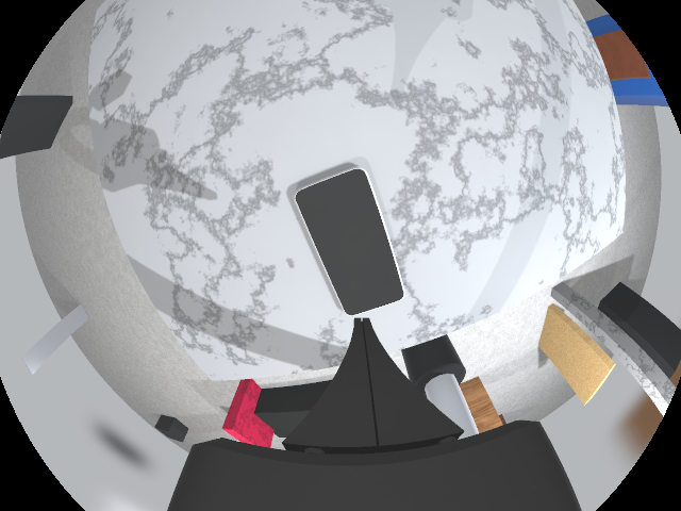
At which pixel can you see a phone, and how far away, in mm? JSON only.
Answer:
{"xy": [351, 240], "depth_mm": 213}

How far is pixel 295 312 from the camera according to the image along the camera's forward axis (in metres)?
0.254

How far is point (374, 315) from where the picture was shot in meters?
0.255

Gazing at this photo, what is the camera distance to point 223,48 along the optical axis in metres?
0.141

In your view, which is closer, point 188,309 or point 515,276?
point 515,276

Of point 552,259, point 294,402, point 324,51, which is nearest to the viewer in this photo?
point 324,51

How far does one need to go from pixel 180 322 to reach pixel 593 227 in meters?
0.694

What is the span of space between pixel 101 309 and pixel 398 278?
2.395m

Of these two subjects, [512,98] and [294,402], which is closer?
[512,98]

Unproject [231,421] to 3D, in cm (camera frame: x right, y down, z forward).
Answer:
(-61.9, 93.9, 92.7)

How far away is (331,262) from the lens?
22.1 cm

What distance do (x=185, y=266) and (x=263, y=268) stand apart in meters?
0.109

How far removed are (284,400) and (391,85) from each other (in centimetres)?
149.9

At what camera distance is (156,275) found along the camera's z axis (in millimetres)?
240

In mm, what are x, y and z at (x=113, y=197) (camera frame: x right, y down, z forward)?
(-326, -83, 196)

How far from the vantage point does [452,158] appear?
0.619ft

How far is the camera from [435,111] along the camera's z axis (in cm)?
17.2

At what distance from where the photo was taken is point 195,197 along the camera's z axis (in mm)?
203
